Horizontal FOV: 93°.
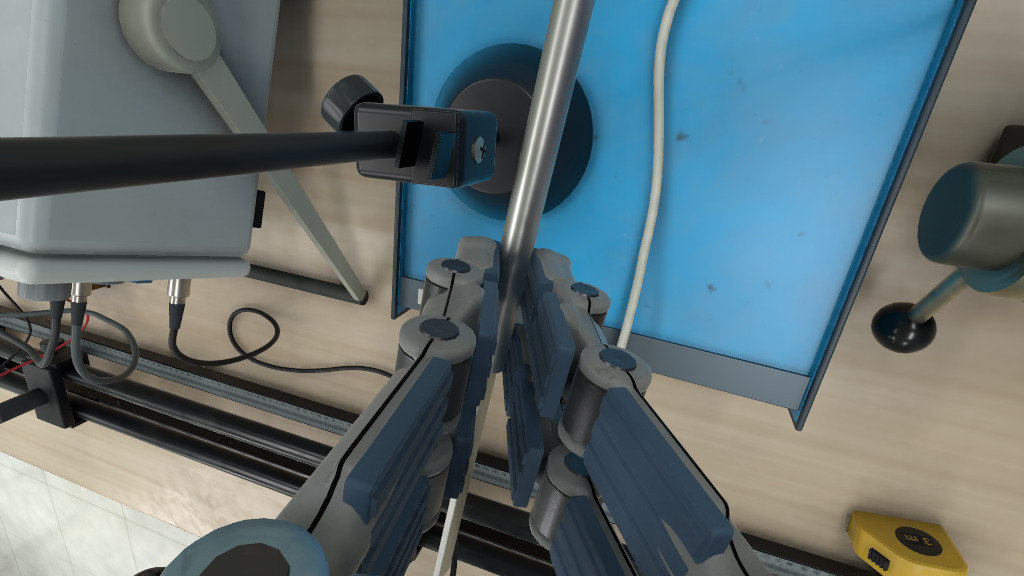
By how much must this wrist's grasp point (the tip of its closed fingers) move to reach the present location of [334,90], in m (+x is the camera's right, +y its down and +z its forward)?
(-0.066, -0.091, 0.040)

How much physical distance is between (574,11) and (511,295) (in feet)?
0.261

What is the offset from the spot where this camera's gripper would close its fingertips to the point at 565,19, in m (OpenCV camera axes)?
(0.017, -0.082, -0.026)

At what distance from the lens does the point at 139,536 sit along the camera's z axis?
255.3 cm

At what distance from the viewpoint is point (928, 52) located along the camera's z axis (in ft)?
0.740

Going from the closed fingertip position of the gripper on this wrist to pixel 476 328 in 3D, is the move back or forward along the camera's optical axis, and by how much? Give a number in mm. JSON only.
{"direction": "back", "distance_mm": 35}

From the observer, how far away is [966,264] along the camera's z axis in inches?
8.77

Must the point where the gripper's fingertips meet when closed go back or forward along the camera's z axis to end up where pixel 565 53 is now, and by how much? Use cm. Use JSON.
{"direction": "back", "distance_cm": 2.4}

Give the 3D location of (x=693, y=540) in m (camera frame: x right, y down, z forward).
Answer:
(0.025, 0.034, 0.066)

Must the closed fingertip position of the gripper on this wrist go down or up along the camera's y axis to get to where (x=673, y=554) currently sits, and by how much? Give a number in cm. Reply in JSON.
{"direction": "down", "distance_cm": 2.4}

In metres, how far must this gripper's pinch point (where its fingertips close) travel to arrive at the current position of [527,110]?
0.160

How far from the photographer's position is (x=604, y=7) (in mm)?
262

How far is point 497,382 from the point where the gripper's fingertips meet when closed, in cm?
35.9

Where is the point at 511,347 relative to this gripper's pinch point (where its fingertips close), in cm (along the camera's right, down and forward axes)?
(0.3, 0.5, 1.0)

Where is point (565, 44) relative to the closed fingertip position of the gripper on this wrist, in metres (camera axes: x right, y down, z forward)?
(0.017, -0.077, -0.024)

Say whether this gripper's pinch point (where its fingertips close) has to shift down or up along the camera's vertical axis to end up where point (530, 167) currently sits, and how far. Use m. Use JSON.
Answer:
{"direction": "up", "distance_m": 0.049}

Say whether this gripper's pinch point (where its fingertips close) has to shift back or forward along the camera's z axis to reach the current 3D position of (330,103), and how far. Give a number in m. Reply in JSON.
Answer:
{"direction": "forward", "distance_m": 0.041}

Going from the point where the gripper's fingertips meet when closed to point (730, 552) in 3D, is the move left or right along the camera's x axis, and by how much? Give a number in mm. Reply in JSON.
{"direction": "right", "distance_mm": 33}
